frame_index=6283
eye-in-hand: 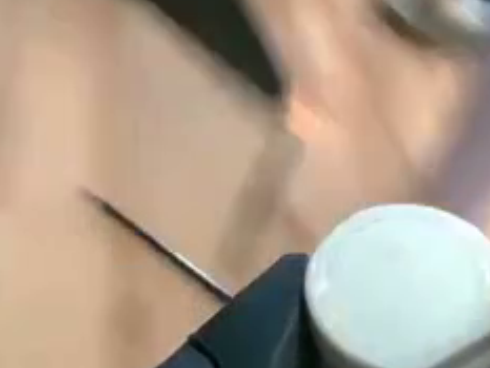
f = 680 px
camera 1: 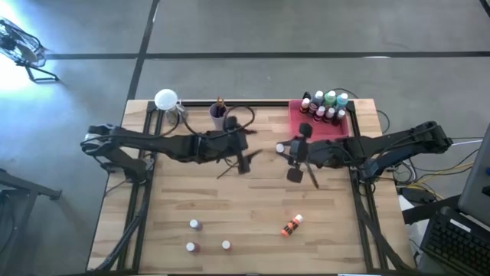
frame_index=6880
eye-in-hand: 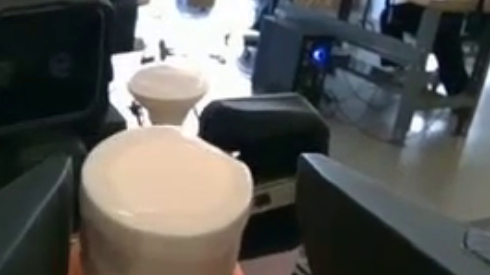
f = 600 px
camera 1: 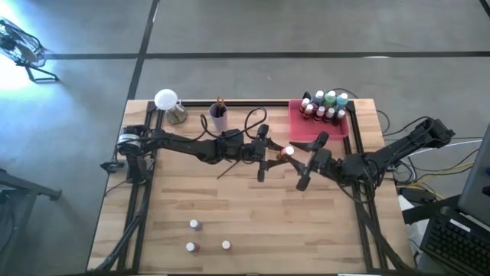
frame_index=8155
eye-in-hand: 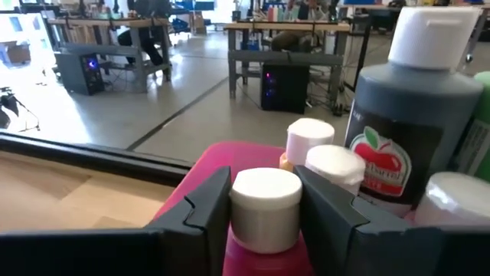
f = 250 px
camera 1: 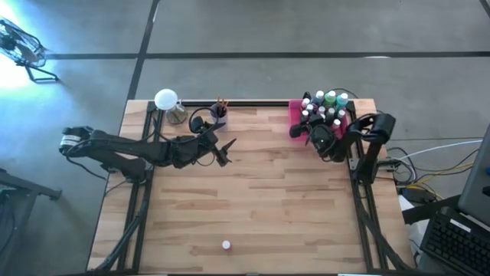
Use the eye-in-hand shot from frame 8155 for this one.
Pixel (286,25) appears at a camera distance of 245.0 centimeters.
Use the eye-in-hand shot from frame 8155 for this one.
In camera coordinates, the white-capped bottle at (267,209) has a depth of 7.9 centimeters.
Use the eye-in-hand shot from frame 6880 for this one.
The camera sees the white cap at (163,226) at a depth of 8.5 centimeters.
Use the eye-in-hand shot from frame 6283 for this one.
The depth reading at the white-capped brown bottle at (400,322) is 8.1 centimeters.
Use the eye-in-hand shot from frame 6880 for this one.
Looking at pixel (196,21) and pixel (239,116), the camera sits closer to pixel (239,116).
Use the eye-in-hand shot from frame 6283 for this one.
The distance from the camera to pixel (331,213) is 46.0 centimeters.
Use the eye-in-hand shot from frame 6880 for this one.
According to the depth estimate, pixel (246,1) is 513.2 centimeters from the camera.
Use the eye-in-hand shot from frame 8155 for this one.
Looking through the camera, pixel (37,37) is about 382.5 centimeters away.
